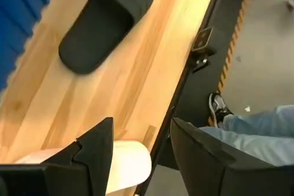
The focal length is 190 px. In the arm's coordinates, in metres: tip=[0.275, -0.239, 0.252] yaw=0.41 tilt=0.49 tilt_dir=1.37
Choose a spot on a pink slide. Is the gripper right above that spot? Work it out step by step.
Pink slide: pixel (129, 161)
Going straight down, the gripper lands at: (92, 109)
Error right in the image ~ 0.060 m
Error up in the image ~ -0.089 m
Image right, in the arm's axes = (cos(yaw), sin(yaw)) = (cos(0.41), sin(0.41)) = (0.917, 0.399)
Image up, in the arm's axes = (-sin(yaw), cos(yaw)) = (-0.399, 0.917)
Move = error right * image right + error up * image up = 0.060 * (0.917, 0.399) + (-0.089) * (-0.399, 0.917) = (0.091, -0.058) m
Target = tip + move = (0.275, -0.239) + (0.091, -0.058) = (0.366, -0.297) m
Distance to move = sqrt(0.091**2 + (-0.058)**2) = 0.108 m
Lined up (within 0.02 m)? 0.108 >= 0.02, so no
